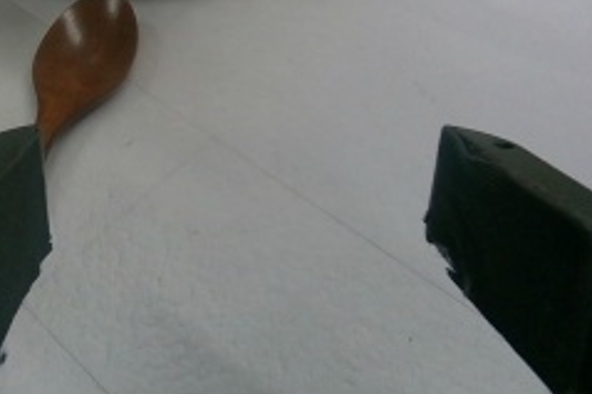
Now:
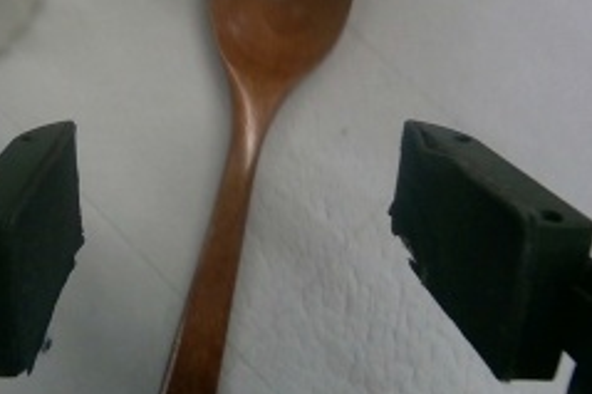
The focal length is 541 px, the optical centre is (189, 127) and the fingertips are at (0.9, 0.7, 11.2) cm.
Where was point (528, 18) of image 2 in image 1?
[266, 81]
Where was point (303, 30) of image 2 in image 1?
[98, 83]
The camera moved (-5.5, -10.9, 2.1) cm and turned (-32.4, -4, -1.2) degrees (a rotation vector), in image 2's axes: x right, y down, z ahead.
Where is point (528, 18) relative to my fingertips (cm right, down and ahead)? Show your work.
Match in image 1: (266, 81)
Lens distortion: small
Corrected for the turn = (266, 81) rotated by (32.4, 4, 1.2) degrees = (336, -286)
Shift in y = -286 - 18 = -304 px
Pixels from centre = -286 - 127 = -413 px
Depth = (focal length * move down - pixels from centre * move ahead) / shift = (541 * (-10.9) - (-413) * 2.1) / (-304) = (-5896.9 - (-867.3)) / (-304) = -5029.6 / (-304) = 16.5 cm
Right of the camera ~ 10.5 cm
Down from the camera ~ -3.4 cm
Offset = (right, down, depth) - fingertips = (10.5, -3.4, 16.5) - (0.9, 0.7, 11.2) = (9.6, -4.1, 5.3) cm
Would closing now pinch that exact spot? no
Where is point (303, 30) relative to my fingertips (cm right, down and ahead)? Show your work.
Match in image 1: (98, 83)
Lens distortion: small
Corrected for the turn = (98, 83) rotated by (32.4, 4, 1.2) degrees = (125, -281)
Shift in y = -281 - 30 = -311 px
Pixels from centre = -281 - 127 = -408 px
Depth = (focal length * move down - pixels from centre * move ahead) / shift = (541 * (-10.9) - (-408) * 2.1) / (-311) = (-5896.9 - (-856.8)) / (-311) = -5040.1 / (-311) = 16.2 cm
Right of the camera = (x - centre x) * depth / focal length = (303 - 189) * 16.2 / 541 = 3.4 cm
Down from the camera = (y - centre y) * depth / focal length = (30 - 127) * 16.2 / 541 = -2.9 cm
Offset = (right, down, depth) - fingertips = (3.4, -2.9, 16.2) - (0.9, 0.7, 11.2) = (2.5, -3.6, 5.0) cm
Would closing now pinch that exact spot? no
